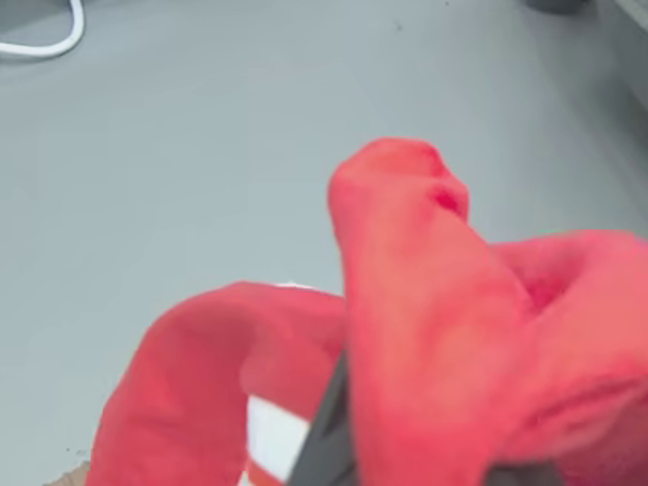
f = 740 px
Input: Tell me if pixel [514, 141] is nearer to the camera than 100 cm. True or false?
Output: True.
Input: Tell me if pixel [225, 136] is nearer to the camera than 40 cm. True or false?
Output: False.
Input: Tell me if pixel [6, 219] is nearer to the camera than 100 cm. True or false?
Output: True.
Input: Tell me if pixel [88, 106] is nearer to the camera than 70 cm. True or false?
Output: True.
